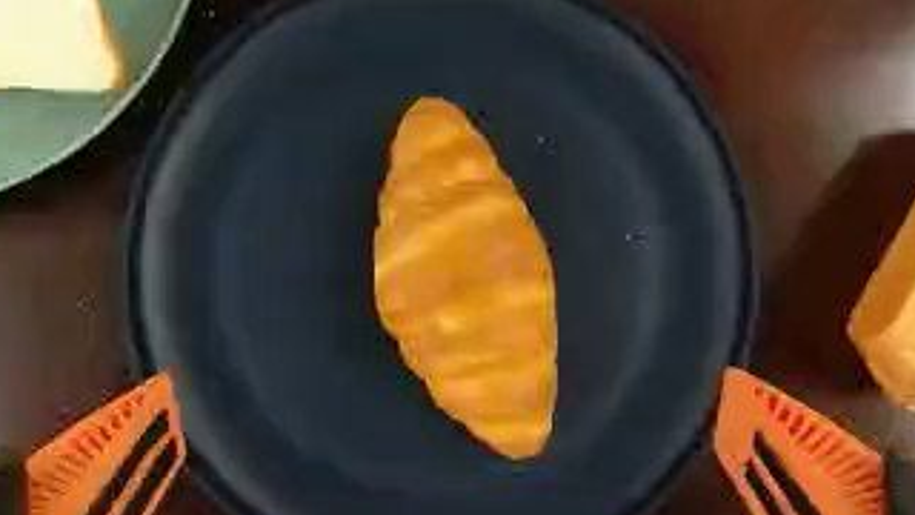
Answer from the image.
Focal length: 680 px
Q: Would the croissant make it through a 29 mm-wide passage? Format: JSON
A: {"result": false}
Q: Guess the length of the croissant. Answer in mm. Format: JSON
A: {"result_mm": 122}
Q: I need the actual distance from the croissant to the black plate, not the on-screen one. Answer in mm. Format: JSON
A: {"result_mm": 112}
